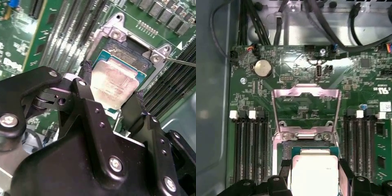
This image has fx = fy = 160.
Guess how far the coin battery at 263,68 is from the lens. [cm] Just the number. 19.1
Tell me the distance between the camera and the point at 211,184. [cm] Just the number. 16.2
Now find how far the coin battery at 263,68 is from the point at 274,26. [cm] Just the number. 7.0
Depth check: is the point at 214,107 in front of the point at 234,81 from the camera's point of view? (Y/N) Y
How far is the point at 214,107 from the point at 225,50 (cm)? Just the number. 6.8
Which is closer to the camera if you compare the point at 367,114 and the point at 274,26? point at 367,114
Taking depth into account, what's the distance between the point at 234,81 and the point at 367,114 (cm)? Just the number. 15.6
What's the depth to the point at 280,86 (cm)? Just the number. 19.4
